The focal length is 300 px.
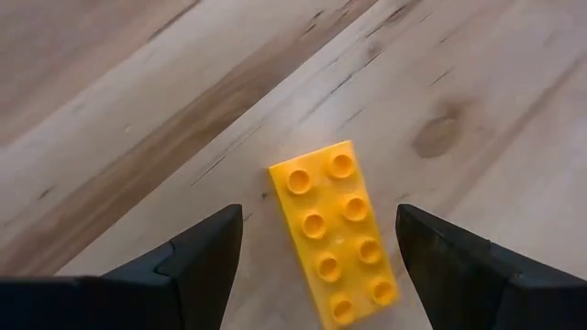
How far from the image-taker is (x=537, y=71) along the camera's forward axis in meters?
0.152

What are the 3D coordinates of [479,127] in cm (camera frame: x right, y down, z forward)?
(9.0, -1.9, 14.4)

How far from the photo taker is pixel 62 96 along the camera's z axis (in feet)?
0.348

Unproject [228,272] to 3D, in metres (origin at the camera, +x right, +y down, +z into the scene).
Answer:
(-0.020, 0.032, 0.090)

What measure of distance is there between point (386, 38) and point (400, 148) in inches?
1.98

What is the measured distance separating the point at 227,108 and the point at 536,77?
0.157m

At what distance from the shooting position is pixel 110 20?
0.110m

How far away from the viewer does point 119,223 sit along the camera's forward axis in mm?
110

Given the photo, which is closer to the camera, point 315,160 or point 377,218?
point 315,160

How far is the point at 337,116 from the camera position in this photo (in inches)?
5.05

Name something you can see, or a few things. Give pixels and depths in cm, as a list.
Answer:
- yellow two-by-four block (335, 233): 10.8 cm

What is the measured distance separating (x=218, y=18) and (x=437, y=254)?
0.377ft

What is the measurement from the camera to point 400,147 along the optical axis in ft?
0.442

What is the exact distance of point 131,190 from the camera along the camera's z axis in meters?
0.111

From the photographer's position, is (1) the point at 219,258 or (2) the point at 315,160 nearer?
(1) the point at 219,258

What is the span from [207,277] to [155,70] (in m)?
0.082

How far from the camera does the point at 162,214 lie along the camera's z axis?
0.370 ft
